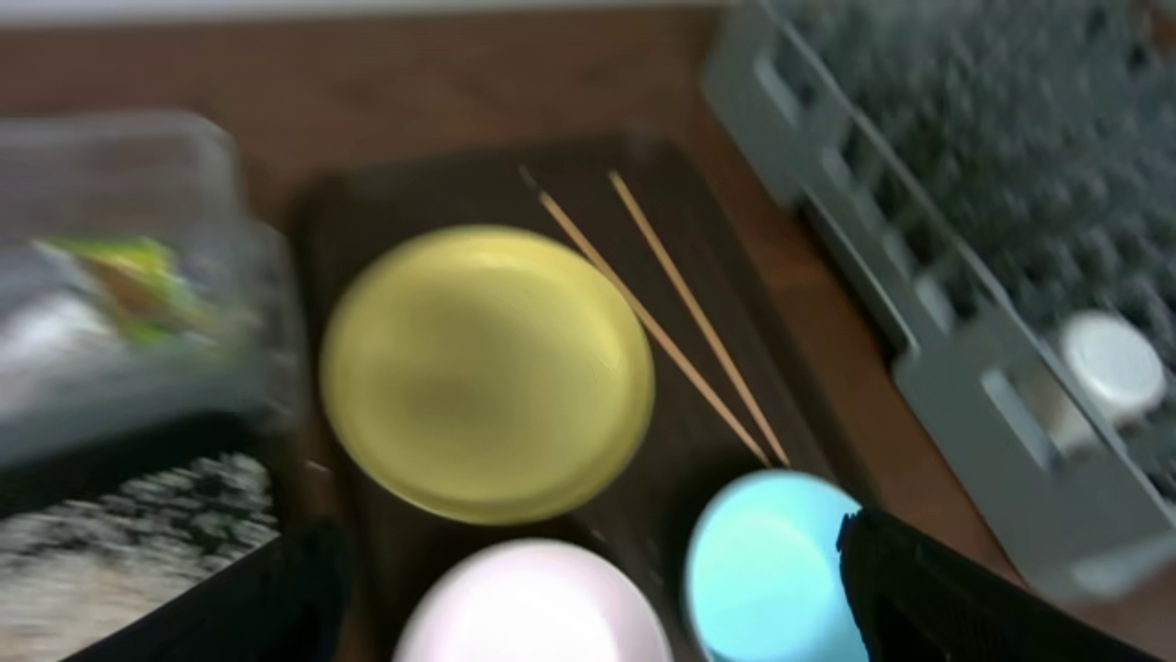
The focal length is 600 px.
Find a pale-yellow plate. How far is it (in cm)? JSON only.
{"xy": [487, 365], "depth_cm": 36.2}
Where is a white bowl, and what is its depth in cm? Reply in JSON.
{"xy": [533, 604], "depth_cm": 29.4}
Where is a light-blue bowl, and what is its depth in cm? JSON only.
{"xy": [768, 615], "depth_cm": 32.2}
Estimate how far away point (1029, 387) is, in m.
0.342
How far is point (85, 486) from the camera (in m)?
0.282
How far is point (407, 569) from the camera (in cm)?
30.1
